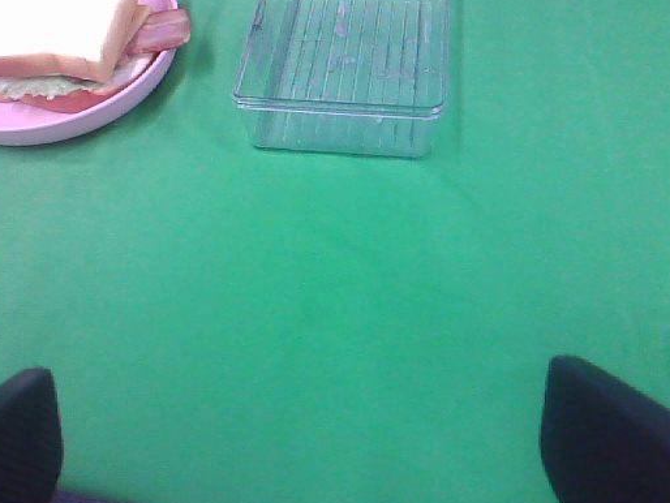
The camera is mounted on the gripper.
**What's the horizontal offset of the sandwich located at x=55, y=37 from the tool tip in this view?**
About 15.1 centimeters left.

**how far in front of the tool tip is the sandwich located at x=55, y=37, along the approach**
Around 35.4 centimeters to go.

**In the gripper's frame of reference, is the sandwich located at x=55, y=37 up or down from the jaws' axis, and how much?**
The sandwich located at x=55, y=37 is 4.2 centimeters up.

